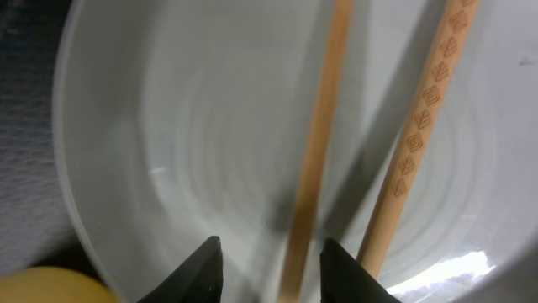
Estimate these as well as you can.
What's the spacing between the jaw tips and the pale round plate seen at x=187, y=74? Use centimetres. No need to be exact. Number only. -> 7
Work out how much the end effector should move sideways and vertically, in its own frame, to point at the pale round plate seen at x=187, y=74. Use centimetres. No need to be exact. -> 3 left / 5 up
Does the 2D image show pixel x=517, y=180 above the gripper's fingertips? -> yes
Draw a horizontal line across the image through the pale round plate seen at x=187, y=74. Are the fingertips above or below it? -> below
